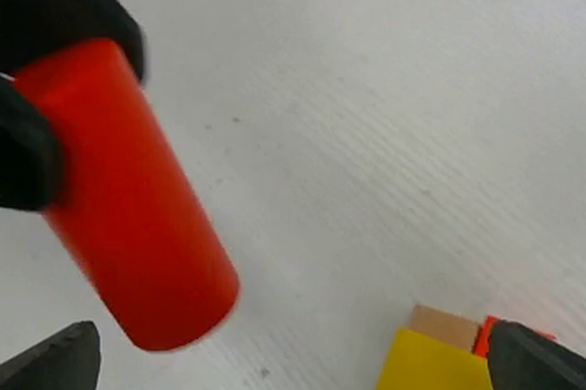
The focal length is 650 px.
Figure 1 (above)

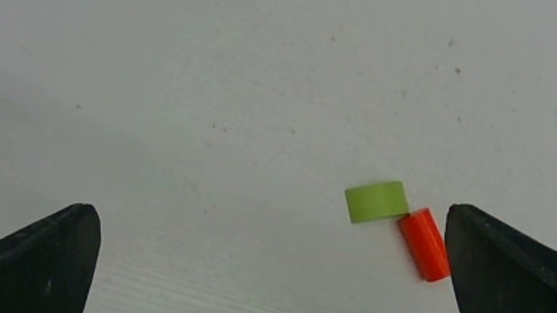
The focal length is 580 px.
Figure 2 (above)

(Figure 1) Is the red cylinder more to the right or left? left
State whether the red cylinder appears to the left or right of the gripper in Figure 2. right
